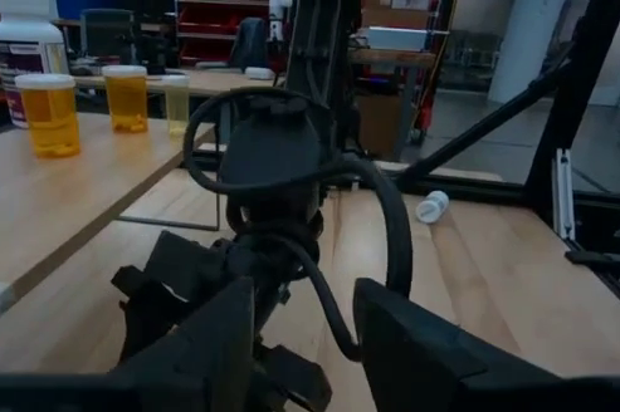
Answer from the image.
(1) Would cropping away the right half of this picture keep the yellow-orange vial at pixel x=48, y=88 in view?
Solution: yes
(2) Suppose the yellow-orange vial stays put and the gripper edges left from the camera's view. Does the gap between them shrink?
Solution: yes
